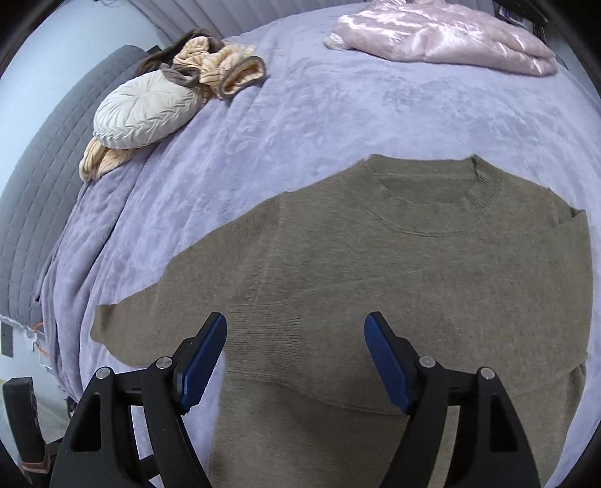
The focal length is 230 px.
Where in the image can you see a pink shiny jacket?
(447, 41)

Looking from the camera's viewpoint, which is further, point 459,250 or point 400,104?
point 400,104

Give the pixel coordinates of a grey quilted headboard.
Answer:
(34,210)

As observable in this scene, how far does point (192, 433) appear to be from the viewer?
196 millimetres

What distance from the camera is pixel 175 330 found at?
24.2cm

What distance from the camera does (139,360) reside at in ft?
0.84

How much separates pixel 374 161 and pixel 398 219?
7.1cm

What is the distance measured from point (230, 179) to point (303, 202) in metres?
0.12

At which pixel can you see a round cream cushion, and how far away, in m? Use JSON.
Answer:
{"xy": [145, 111], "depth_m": 0.387}

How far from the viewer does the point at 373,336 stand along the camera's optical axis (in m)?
0.10

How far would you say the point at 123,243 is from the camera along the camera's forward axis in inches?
15.45

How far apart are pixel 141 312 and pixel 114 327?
0.10 meters

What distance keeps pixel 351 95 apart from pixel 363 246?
245 mm

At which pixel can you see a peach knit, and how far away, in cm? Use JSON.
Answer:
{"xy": [222, 71], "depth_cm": 39.9}

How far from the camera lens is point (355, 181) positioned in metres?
0.22

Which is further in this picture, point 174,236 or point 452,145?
point 174,236

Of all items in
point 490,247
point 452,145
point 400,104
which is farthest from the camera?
point 400,104

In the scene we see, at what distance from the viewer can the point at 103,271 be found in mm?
390

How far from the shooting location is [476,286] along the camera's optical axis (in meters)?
0.15

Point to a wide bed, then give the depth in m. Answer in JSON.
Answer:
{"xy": [319, 124], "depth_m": 0.277}

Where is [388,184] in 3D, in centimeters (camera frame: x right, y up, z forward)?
(8.9, 7.0, 20.6)

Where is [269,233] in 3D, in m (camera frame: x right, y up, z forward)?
(-0.028, 0.025, 0.241)
